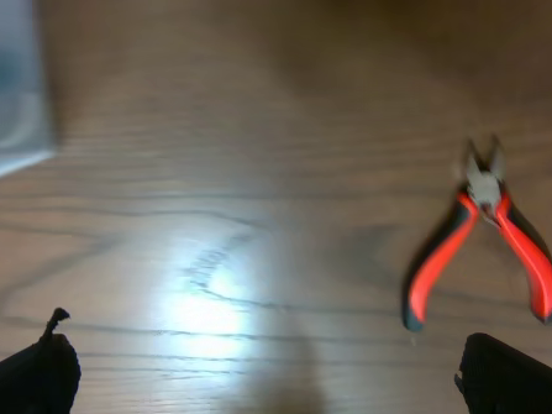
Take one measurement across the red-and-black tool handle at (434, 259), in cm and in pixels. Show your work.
Actual span ≈ 7.9 cm
Edge pixels: (402, 322), (467, 195)
Apparent span = √((467 - 402)² + (322 - 195)²) = 143 px
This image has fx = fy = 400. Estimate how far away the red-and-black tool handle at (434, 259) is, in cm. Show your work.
Distance from the camera = focal length · actual span / apparent span = 400 · 7.9 / 143 = 22.1 cm
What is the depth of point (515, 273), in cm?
22.6
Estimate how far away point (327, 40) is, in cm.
19.9
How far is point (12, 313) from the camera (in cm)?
25.8
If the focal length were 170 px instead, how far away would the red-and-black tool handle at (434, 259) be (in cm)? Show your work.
Distance from the camera = focal length · actual span / apparent span = 170 · 7.9 / 143 = 9.4 cm
